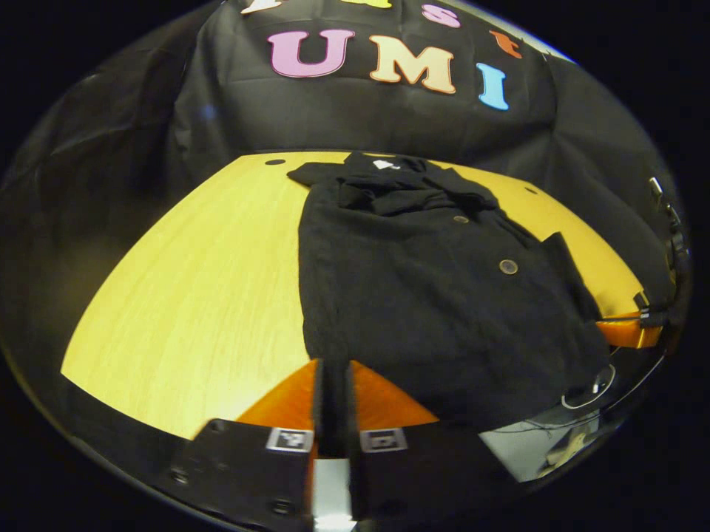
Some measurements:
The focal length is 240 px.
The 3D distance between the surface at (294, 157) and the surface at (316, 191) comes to 36.3 cm.
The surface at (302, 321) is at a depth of 16.5 cm.
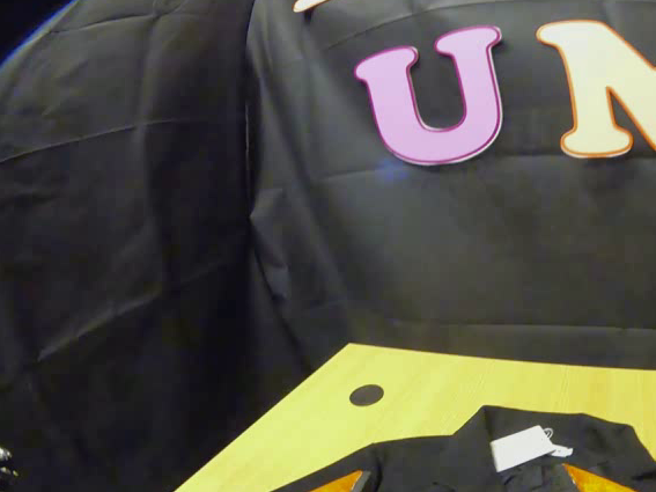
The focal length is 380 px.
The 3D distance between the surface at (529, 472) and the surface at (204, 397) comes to 69.9 cm.
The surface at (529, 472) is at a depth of 27.4 cm.
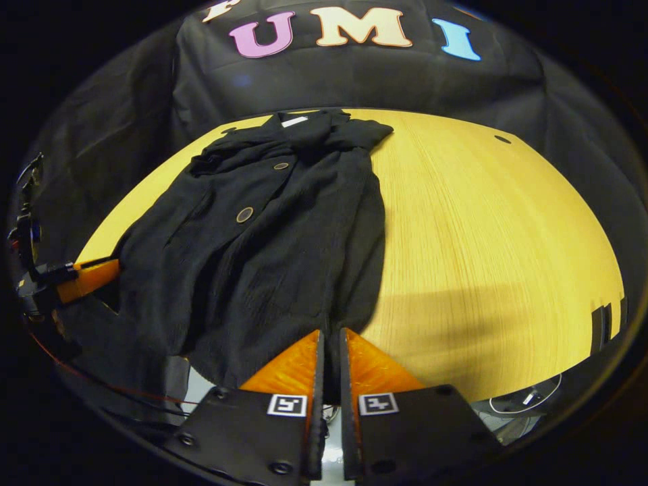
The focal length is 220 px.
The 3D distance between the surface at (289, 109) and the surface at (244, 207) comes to 81.9 cm.
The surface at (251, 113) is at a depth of 80.4 cm.
